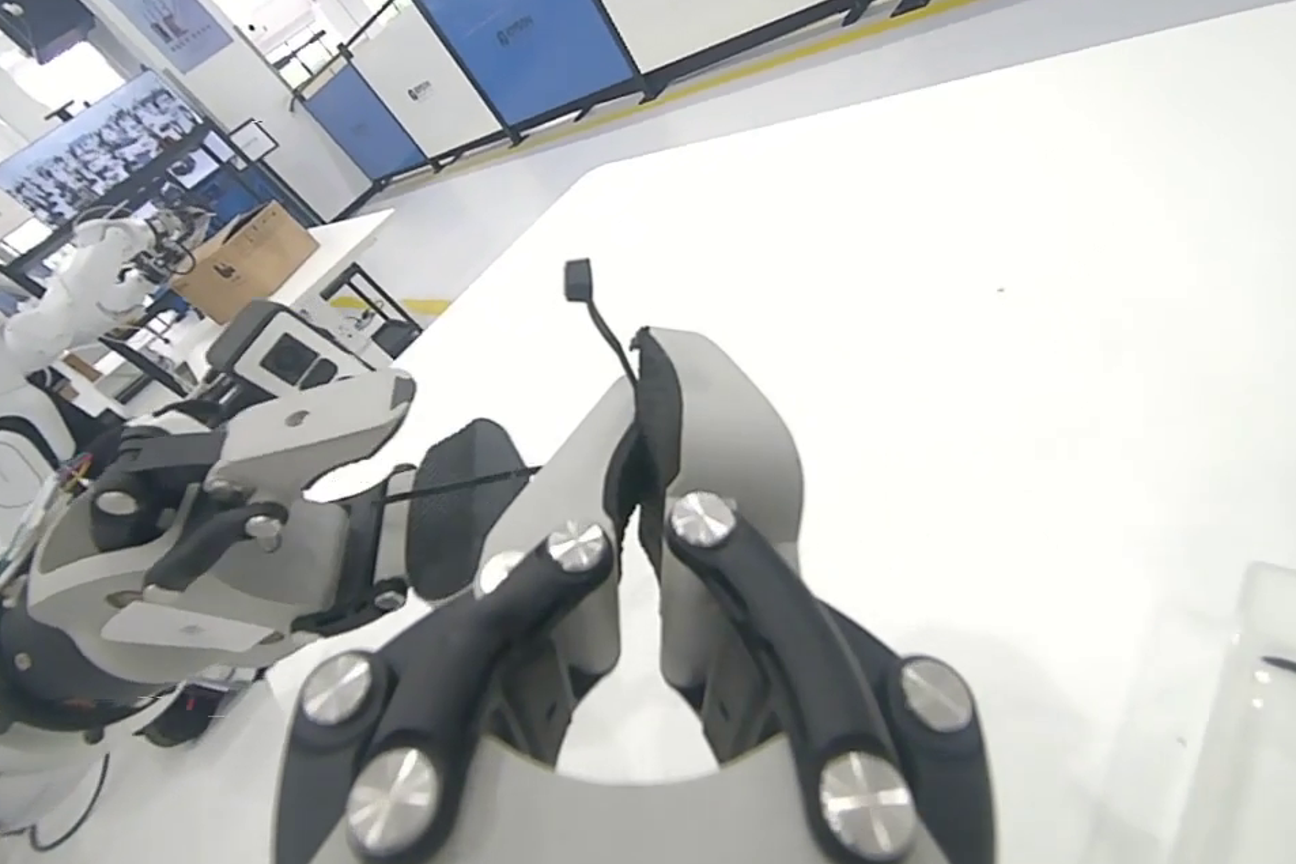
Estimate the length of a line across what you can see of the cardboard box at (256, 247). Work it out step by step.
True span ≈ 33.9 cm
Endpoints: (197, 308), (289, 214)
Apparent span = √((289 - 197)² + (308 - 214)²) = 132 px
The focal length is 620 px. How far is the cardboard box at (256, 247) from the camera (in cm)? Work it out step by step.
Distance = focal length × true span / apparent span = 620 × 33.9 / 132 = 159.2 cm
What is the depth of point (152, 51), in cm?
389.8
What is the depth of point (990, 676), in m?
0.185
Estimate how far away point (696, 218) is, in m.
0.501
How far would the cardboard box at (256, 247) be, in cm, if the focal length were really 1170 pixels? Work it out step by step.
Distance = focal length × true span / apparent span = 1170 × 33.9 / 132 = 300.5 cm
